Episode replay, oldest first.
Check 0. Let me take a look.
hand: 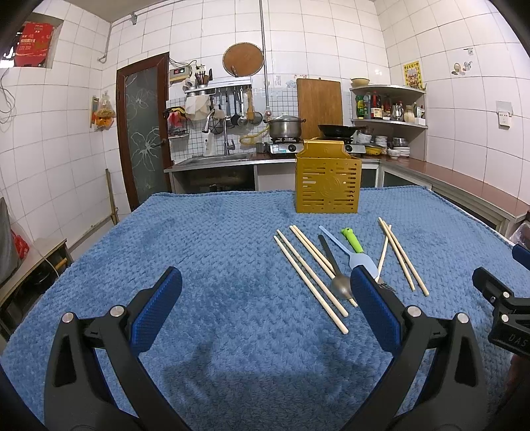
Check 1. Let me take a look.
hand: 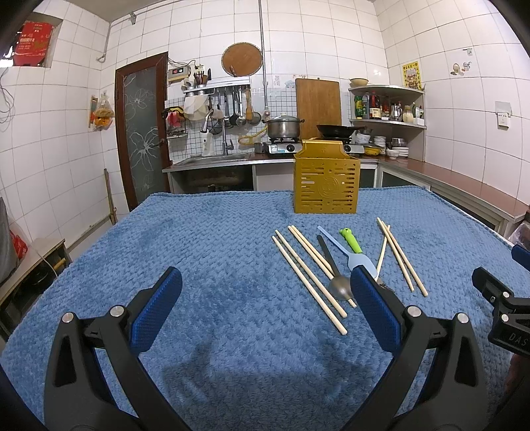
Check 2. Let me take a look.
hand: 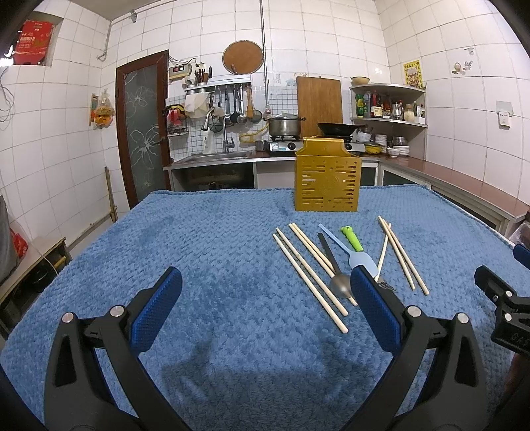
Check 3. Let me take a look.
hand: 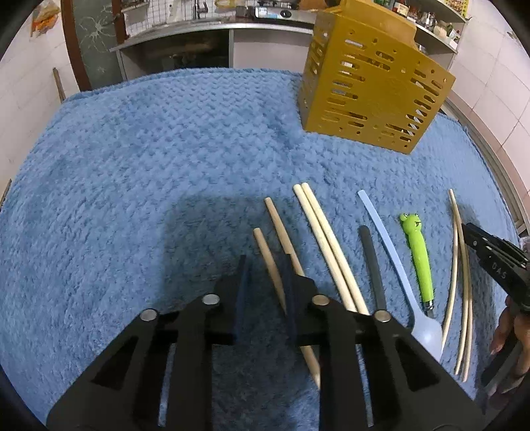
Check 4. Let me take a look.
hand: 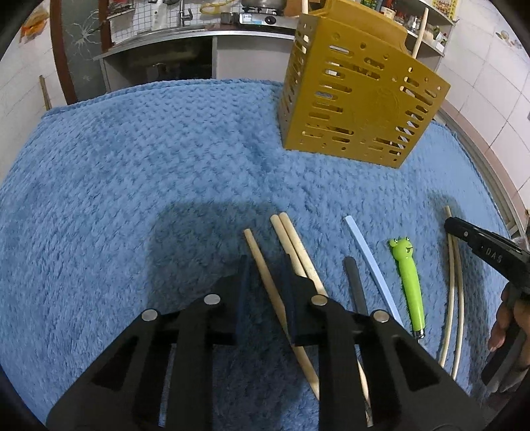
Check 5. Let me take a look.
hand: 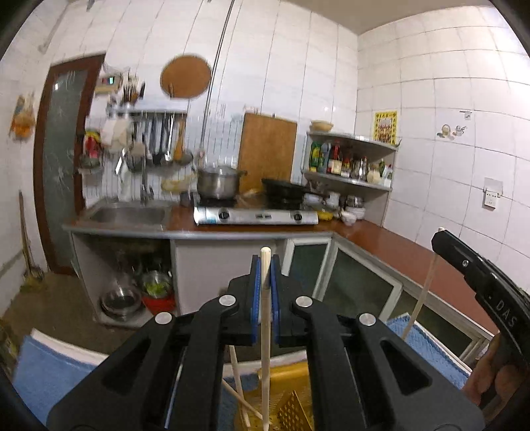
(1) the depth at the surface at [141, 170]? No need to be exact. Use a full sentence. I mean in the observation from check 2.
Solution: Relative to the camera, the surface at [141, 170] sits at a depth of 1.8 metres.
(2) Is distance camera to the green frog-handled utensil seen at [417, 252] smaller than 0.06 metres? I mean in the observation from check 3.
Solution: No
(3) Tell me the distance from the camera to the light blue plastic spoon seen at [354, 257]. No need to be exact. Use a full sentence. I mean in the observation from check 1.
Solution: The scene depth at the light blue plastic spoon seen at [354, 257] is 0.3 metres.
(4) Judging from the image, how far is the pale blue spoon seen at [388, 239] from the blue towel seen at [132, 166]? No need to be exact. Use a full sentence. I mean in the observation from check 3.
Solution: Going straight from the pale blue spoon seen at [388, 239] to the blue towel seen at [132, 166] covers 0.2 metres.
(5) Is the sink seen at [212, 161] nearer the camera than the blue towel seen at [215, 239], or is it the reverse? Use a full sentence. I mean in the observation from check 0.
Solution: Of the sink seen at [212, 161] and the blue towel seen at [215, 239], nearest the camera position is the blue towel.
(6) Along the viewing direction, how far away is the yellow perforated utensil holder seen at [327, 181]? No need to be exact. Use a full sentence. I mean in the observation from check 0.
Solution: The range from the camera to the yellow perforated utensil holder seen at [327, 181] is 0.4 metres.
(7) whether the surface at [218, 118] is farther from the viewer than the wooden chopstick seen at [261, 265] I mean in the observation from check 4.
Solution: Yes
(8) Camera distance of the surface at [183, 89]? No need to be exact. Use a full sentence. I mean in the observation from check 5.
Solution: The range from the camera to the surface at [183, 89] is 1.2 metres.
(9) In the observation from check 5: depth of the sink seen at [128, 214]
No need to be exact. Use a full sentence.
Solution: The range from the camera to the sink seen at [128, 214] is 1.0 metres.
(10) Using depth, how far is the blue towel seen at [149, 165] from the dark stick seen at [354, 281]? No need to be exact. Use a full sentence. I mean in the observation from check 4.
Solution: In the real scene, the blue towel seen at [149, 165] and the dark stick seen at [354, 281] are separated by 0.2 metres, point to point.
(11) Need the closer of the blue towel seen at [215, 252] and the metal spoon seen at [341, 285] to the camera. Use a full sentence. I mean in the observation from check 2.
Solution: Between the blue towel seen at [215, 252] and the metal spoon seen at [341, 285], the one that comes first in depth is the metal spoon.
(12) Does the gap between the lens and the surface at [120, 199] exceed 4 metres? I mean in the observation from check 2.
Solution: No
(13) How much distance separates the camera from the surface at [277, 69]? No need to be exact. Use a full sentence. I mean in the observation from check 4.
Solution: Seen from the camera, the surface at [277, 69] lies at a depth of 0.9 metres.
